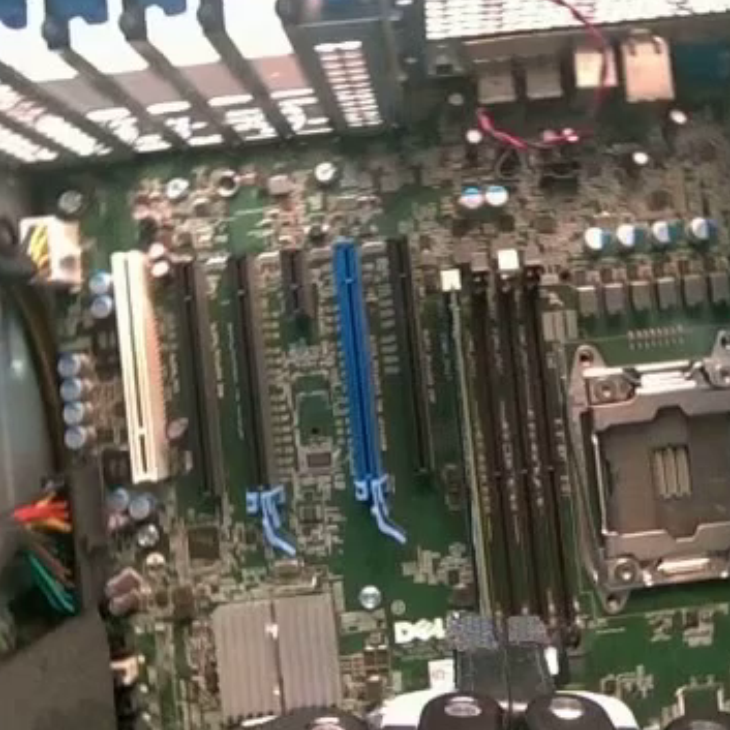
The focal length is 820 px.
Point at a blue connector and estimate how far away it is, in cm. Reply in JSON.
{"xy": [367, 458], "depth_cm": 30.8}
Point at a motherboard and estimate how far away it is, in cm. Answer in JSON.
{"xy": [431, 379], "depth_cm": 31.8}
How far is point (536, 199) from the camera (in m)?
0.321
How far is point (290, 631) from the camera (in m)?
0.305
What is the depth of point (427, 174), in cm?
32.1
